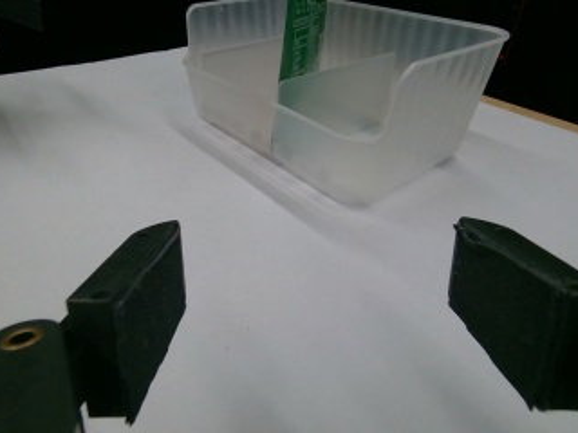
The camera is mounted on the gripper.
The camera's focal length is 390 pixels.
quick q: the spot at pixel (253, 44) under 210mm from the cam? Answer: No
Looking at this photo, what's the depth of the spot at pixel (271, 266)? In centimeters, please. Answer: 21.8cm
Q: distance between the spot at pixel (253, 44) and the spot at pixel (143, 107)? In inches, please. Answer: 5.2in
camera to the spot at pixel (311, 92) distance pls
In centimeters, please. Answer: 28.5cm
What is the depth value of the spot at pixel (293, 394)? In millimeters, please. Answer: 160mm
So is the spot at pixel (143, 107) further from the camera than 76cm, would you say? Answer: No
